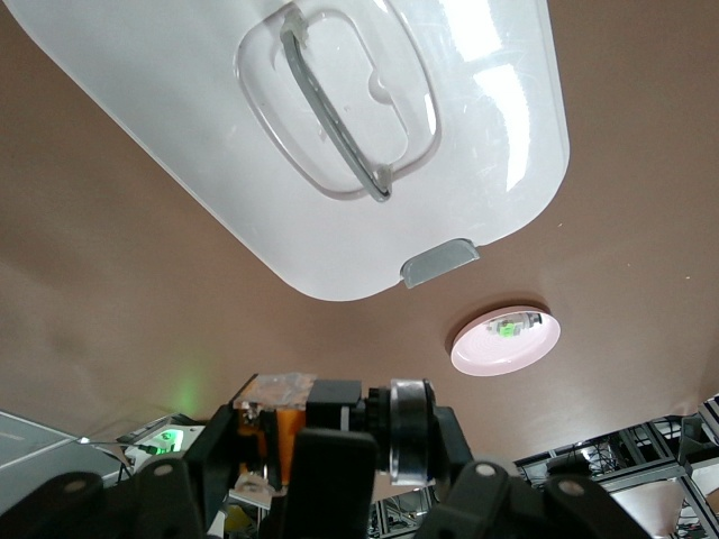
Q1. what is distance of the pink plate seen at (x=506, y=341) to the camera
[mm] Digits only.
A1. 721

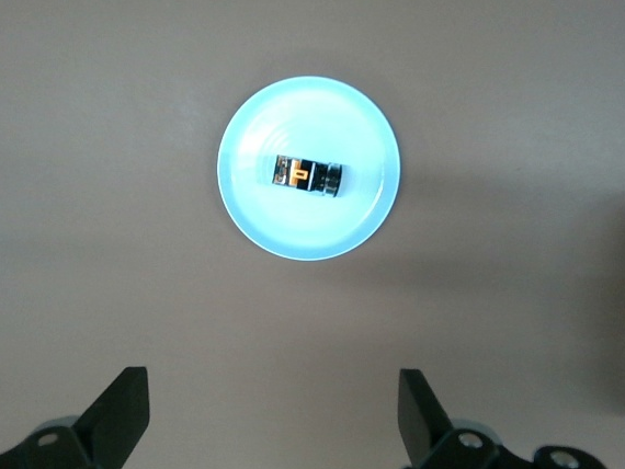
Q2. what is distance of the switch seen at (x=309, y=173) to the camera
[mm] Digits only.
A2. 414

